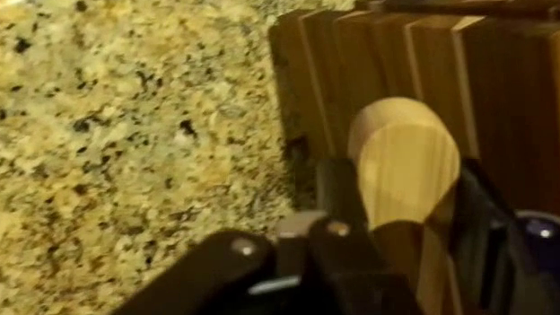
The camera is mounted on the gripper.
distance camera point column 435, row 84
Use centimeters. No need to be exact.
45

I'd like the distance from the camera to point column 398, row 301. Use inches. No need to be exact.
4

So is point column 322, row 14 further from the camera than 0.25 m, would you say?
Yes.

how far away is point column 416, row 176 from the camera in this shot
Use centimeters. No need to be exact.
16

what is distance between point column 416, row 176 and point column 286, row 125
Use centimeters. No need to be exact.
51

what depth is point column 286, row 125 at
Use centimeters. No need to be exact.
67

